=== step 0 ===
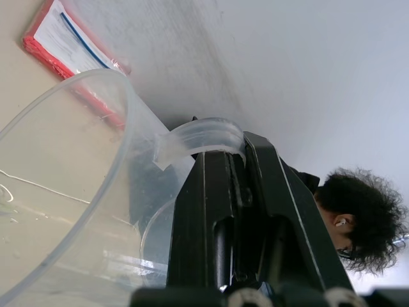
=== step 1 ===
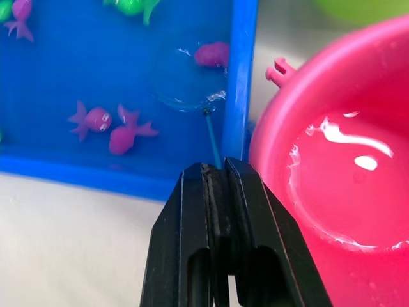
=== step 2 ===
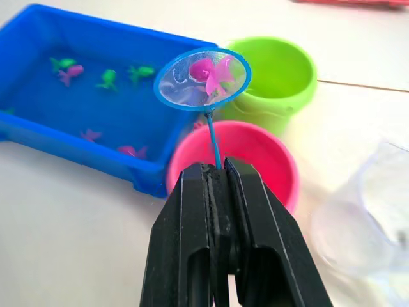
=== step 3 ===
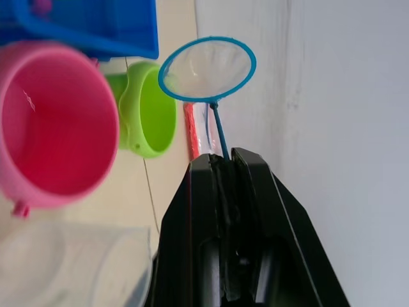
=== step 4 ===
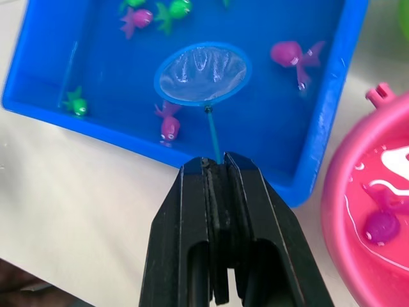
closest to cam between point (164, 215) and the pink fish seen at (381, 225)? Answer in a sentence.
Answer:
Of point (164, 215) and the pink fish seen at (381, 225), the shallower in depth is point (164, 215).
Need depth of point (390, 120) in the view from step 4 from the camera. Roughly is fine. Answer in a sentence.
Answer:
From where the picture was taken, point (390, 120) in the view from step 4 is about 12cm away.
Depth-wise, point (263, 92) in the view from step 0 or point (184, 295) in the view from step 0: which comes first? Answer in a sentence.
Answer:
When point (263, 92) in the view from step 0 and point (184, 295) in the view from step 0 are compared by distance to the camera, the closer is point (184, 295) in the view from step 0.
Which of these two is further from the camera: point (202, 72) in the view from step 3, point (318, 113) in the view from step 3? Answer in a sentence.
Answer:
Of point (202, 72) in the view from step 3 and point (318, 113) in the view from step 3, the one farther from the camera is point (318, 113) in the view from step 3.
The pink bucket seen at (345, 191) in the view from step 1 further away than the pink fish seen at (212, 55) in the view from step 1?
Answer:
No.
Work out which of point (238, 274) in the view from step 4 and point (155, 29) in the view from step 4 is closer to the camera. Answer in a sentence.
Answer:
Comparing point (238, 274) in the view from step 4 with point (155, 29) in the view from step 4, the nearer to the camera is point (238, 274) in the view from step 4.
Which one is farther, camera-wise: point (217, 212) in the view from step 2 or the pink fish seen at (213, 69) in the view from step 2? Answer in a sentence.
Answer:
Of point (217, 212) in the view from step 2 and the pink fish seen at (213, 69) in the view from step 2, the more remote from the camera is the pink fish seen at (213, 69) in the view from step 2.
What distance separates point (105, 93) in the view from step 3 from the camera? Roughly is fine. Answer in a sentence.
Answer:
The distance between the camera and point (105, 93) in the view from step 3 comes out to 22cm.
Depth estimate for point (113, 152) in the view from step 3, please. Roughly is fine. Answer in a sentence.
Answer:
From where the picture was taken, point (113, 152) in the view from step 3 is about 23cm away.
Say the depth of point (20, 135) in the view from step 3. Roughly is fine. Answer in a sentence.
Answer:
The camera sees point (20, 135) in the view from step 3 at a depth of 22cm.
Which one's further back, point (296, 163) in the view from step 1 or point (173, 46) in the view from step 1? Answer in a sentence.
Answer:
Given point (296, 163) in the view from step 1 and point (173, 46) in the view from step 1, the farther one from the lens is point (173, 46) in the view from step 1.
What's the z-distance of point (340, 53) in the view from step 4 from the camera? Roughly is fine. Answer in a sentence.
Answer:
The distance between the lens and point (340, 53) in the view from step 4 is 13cm.
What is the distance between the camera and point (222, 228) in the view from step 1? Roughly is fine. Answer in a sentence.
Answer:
The distance between the lens and point (222, 228) in the view from step 1 is 6cm.
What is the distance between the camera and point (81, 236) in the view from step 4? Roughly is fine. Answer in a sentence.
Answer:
Point (81, 236) in the view from step 4 lies at roughly 29cm from the camera.
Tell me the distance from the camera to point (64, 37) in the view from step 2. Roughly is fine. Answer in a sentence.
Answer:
Looking through the camera, point (64, 37) in the view from step 2 is about 38cm away.
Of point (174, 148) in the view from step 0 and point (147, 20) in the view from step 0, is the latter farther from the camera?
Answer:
Yes.
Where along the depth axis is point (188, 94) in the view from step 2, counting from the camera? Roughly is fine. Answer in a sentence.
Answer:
The depth of point (188, 94) in the view from step 2 is 20cm.
